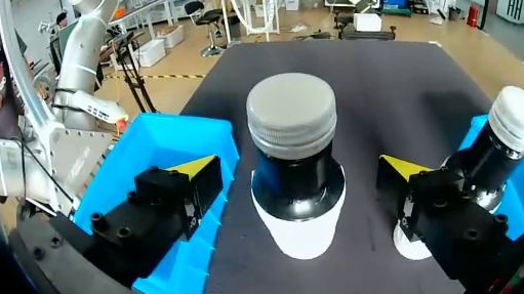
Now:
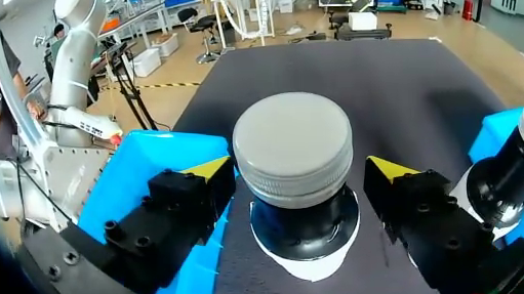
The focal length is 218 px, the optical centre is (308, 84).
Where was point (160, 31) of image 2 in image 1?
[166, 22]
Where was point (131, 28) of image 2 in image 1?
[137, 18]
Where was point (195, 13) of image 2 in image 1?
[201, 6]
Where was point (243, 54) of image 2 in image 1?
[248, 48]
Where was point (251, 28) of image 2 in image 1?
[257, 24]
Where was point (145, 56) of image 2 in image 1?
[150, 47]
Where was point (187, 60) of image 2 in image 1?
[191, 53]
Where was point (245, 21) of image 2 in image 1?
[251, 16]
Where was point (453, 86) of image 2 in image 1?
[448, 88]
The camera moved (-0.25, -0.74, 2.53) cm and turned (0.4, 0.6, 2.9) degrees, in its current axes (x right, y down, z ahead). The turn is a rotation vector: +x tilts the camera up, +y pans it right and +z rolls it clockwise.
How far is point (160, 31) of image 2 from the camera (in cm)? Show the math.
Same point in image 1: (166, 22)
Lens distortion: too large to triangulate
Depth by eye ≈ 367.5 cm
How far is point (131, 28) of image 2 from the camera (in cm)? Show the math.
Same point in image 1: (137, 18)
Lens distortion: too large to triangulate
Depth by eye ≈ 349.2 cm
